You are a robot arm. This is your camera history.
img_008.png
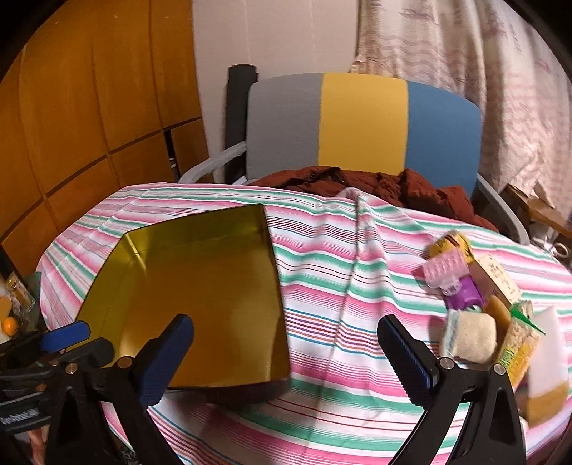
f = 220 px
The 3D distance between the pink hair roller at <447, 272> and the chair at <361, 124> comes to 31 inches.
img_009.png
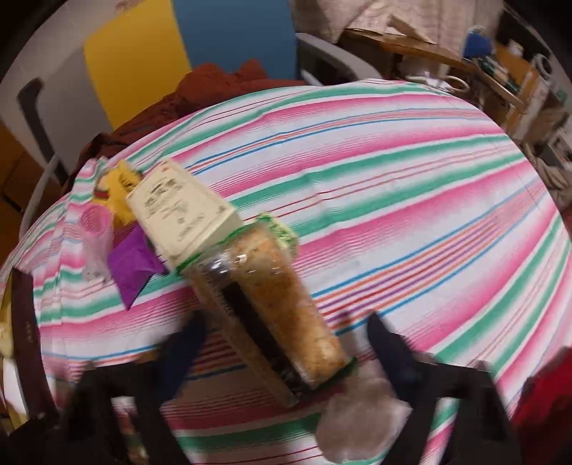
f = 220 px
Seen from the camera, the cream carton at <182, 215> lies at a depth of 5 inches.
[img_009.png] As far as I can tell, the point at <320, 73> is 24 inches from the camera.
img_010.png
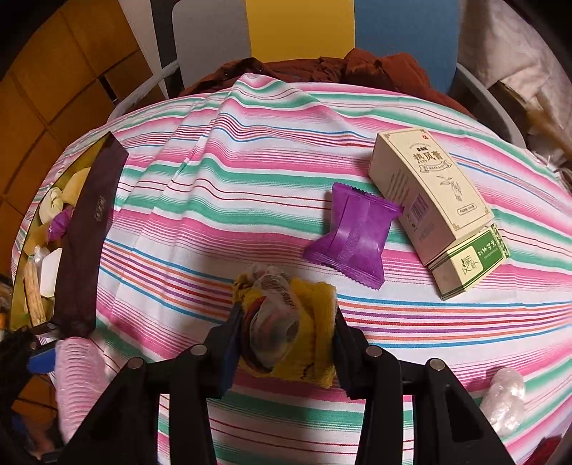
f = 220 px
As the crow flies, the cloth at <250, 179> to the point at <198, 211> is 2 inches.
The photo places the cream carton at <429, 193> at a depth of 5 inches.
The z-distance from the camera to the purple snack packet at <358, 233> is 5 inches.
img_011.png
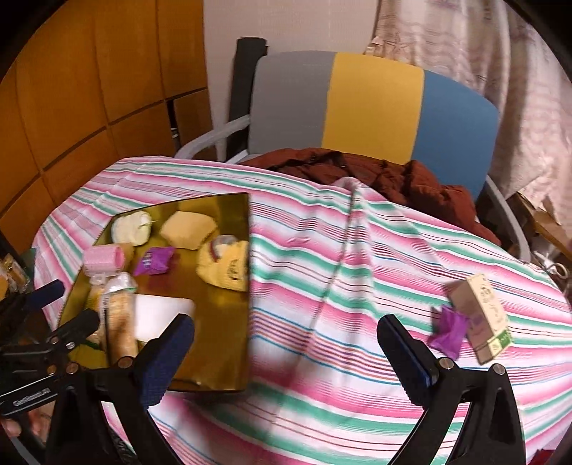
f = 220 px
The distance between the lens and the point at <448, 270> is 11 inches.
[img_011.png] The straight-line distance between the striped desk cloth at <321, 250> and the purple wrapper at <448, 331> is 8 inches.
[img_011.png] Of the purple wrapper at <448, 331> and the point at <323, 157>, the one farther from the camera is the point at <323, 157>.
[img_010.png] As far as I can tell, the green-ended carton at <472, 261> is 4 inches from the camera.
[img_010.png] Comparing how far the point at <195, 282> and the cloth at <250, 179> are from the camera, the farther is the cloth at <250, 179>.
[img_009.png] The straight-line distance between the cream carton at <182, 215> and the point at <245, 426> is 6 inches.
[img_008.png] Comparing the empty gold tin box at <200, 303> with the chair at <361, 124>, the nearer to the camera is the empty gold tin box.
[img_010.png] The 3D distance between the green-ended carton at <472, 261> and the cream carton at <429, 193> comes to 2 inches.
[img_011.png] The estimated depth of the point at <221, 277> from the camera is 10 inches.
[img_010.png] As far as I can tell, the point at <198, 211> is 7 inches from the camera.
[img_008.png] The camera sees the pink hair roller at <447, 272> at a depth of 9 inches.
